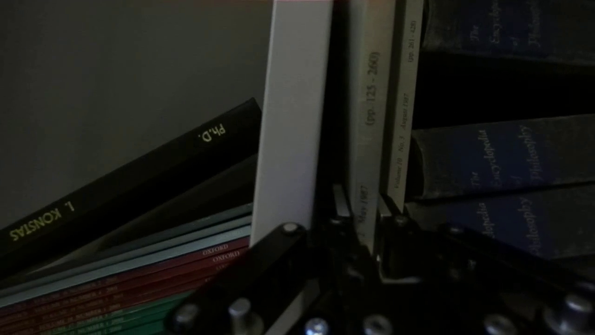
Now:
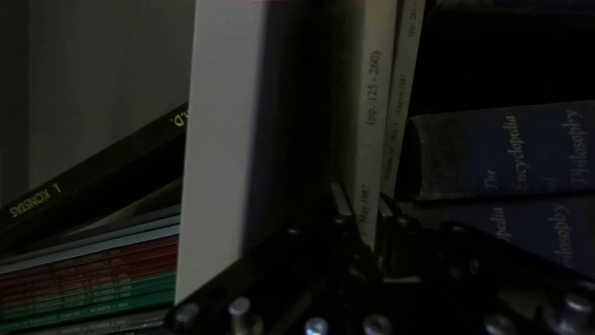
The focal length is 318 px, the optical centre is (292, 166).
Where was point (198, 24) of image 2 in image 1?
[275, 43]
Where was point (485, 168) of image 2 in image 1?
[470, 170]
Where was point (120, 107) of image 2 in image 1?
[89, 136]
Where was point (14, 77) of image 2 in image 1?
out of view
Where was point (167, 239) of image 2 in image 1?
[171, 261]
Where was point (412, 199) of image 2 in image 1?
[414, 199]
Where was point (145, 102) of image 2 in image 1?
[118, 131]
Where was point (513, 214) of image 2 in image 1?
[493, 207]
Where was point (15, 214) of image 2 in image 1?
[15, 237]
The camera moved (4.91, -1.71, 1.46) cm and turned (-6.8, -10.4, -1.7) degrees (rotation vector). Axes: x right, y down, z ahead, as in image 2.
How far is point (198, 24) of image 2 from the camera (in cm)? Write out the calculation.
Match in image 1: (275, 43)
Lens distortion: small
Corrected for the turn = (275, 43) rotated by (6.8, 10.4, 1.7) degrees = (338, -4)
Disparity in x = 338 - 198 = 140 px
Pixels from centre = 338 - 292 = 46 px
Depth = (focal length × move right - pixels from centre × move ahead) / disparity = (318 × 4.91 - 46 × 1.46) / 140 = (1561.38 - 67.16) / 140 = 1494.22 / 140 = 10.7 cm
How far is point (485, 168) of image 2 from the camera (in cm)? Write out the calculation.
Match in image 1: (470, 170)
Lens distortion: small
Corrected for the turn = (470, 170) rotated by (6.8, 10.4, 1.7) degrees = (557, 137)
Disparity in x = 557 - 485 = 72 px
Pixels from centre = 557 - 292 = 265 px
Depth = (focal length × move right - pixels from centre × move ahead) / disparity = (318 × 4.91 - 265 × 1.46) / 72 = (1561.38 - 386.9) / 72 = 1174.48 / 72 = 16.3 cm
